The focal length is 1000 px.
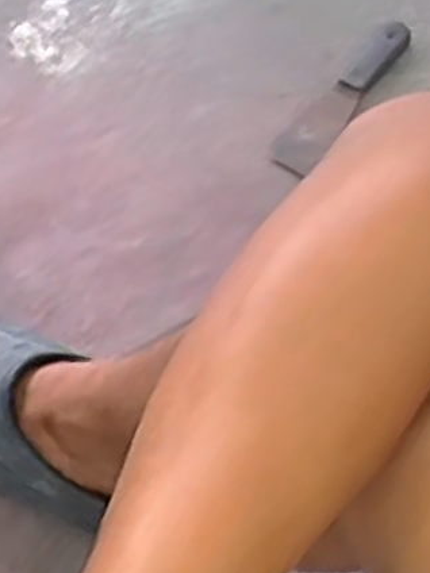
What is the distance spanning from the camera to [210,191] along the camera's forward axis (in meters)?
0.857

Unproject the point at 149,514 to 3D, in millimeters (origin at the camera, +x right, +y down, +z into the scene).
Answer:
(-17, 59, 269)

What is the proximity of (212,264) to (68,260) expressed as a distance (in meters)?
0.118

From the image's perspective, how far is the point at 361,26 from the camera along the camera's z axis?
95.7cm

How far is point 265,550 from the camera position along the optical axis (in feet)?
0.903

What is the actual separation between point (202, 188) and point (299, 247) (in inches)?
22.57

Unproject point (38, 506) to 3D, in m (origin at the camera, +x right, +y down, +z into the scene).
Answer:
(-0.117, 0.145, 0.691)

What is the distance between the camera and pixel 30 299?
81.0cm

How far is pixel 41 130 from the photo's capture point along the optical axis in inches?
35.35

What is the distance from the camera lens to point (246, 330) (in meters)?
0.285

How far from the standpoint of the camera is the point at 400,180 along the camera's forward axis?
0.299 metres

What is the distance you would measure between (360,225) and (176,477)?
8.8 cm

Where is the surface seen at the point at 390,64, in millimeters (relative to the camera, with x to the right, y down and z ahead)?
(164, -208, 914)

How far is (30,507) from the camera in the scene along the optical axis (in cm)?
69.9

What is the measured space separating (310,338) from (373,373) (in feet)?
0.072

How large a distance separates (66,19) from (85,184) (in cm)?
21.9

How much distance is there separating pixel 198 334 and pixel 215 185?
1.875 feet

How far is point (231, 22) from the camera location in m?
0.956
